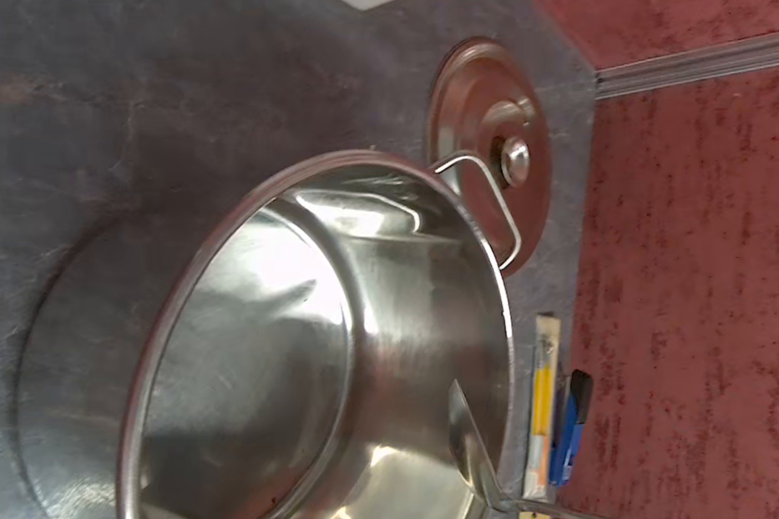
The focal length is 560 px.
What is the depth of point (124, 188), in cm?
35.7
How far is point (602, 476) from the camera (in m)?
0.854
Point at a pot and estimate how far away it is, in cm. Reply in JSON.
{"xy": [240, 367], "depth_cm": 42.0}
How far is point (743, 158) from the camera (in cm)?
81.8
